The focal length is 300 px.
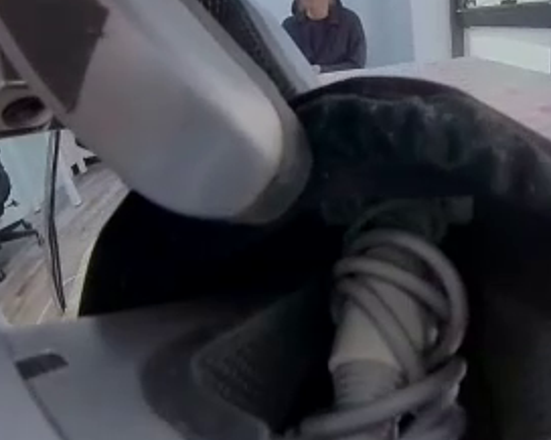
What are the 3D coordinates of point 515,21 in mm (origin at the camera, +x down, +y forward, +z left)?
(-818, 823, -967)

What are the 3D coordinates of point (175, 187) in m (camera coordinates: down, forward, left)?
(-0.005, 0.051, 0.016)

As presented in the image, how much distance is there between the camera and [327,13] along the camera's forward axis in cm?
142.1

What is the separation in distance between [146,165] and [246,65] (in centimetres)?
2.3

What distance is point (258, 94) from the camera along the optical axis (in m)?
0.047

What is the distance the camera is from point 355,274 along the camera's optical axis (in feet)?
0.266

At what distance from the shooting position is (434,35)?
137.9cm

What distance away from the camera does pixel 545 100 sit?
1.057 ft

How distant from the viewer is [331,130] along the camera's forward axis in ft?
0.160

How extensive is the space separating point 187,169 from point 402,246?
5.4cm

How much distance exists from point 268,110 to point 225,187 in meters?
0.013

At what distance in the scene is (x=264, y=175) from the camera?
0.048 m

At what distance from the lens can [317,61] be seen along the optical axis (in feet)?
5.143

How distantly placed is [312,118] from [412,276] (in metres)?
0.048

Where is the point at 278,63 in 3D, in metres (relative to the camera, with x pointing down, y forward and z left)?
(-0.036, 0.068, 0.001)

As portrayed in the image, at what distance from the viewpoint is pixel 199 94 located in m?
0.042
